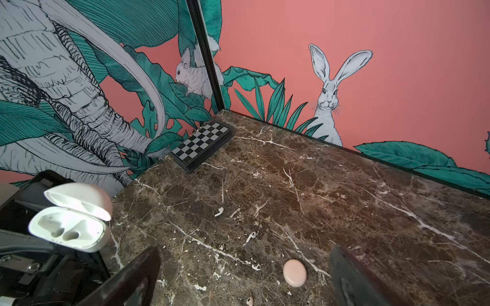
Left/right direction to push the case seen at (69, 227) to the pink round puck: right.
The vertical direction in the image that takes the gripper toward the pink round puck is down.
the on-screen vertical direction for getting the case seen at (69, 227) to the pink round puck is down
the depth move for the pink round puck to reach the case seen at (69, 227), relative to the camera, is closer
